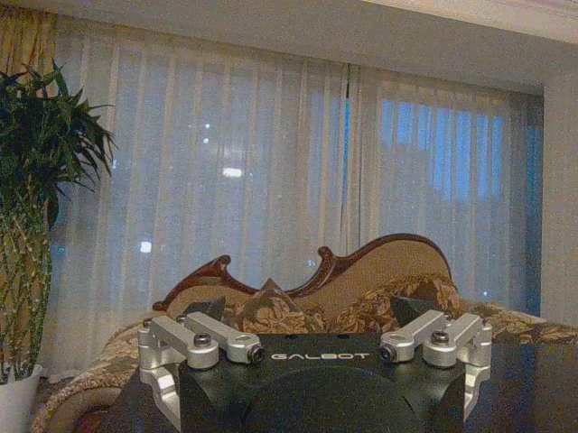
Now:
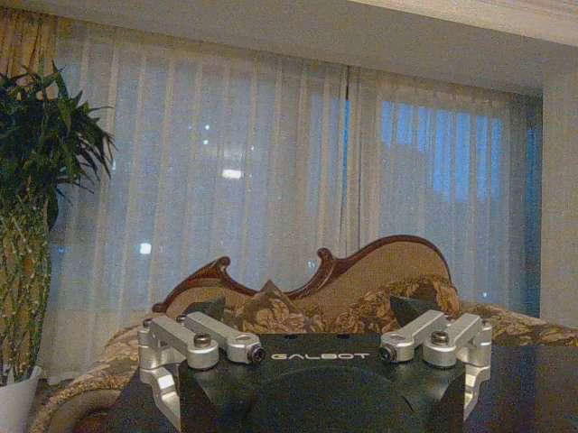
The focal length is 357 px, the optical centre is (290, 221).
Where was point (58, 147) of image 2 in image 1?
[58, 145]
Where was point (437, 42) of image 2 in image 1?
[438, 40]
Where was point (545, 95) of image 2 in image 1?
[546, 93]
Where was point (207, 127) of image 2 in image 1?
[207, 126]
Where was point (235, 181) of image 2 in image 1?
[235, 180]
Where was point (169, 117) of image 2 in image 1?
[169, 116]
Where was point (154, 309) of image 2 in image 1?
[155, 308]
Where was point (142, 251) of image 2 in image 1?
[142, 249]
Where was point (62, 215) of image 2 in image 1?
[63, 213]
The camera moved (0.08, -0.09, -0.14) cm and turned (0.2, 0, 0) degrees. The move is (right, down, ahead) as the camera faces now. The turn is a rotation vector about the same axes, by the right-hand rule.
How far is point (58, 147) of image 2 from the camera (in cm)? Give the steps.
Match in image 1: (58, 145)
Lens distortion: small
Without the rotation = (58, 145) rotated by (-0.2, 0, 0) degrees = (58, 146)
Disparity in y = 146 - 147 = -1 px, too small to triangulate
Depth ≈ 162.3 cm
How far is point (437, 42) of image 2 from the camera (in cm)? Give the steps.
Match in image 1: (438, 40)
Lens distortion: small
Without the rotation = (438, 40) rotated by (-0.2, 0, 0) degrees = (438, 42)
Disparity in x = 438 - 437 = 1 px, too small to triangulate
Depth ≈ 216.3 cm
